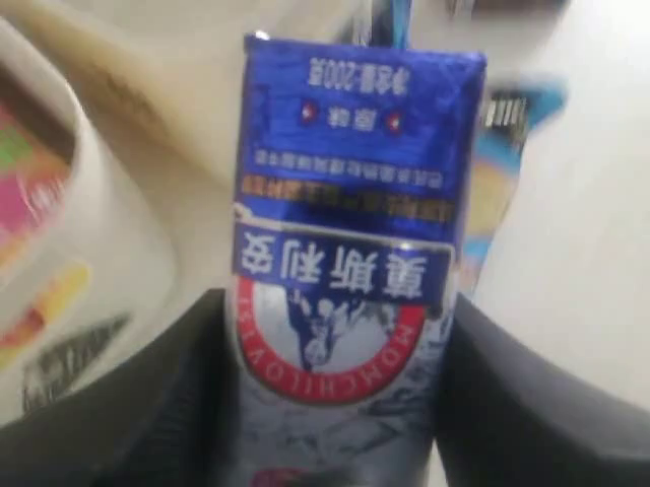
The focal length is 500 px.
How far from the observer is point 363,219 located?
0.09 m

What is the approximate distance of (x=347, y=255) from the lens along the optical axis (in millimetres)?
87

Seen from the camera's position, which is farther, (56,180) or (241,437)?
(56,180)

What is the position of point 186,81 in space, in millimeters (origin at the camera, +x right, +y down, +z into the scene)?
(-62, -63, 229)

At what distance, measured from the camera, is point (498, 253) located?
0.33m

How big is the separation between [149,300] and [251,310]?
227mm

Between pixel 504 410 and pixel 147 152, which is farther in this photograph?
pixel 147 152

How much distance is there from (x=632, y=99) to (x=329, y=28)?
9.67 inches

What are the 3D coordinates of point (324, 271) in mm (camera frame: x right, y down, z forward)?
(0, 9, 88)

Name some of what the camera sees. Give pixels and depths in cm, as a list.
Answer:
- carton (350, 203): 8.7 cm

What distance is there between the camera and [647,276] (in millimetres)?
317

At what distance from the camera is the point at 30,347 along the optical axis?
0.740 feet

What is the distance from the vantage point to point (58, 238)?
19.2 centimetres

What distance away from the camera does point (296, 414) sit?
9.0cm

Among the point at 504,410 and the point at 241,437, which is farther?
the point at 241,437

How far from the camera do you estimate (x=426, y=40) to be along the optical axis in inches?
15.56

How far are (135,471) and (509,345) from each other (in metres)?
0.06
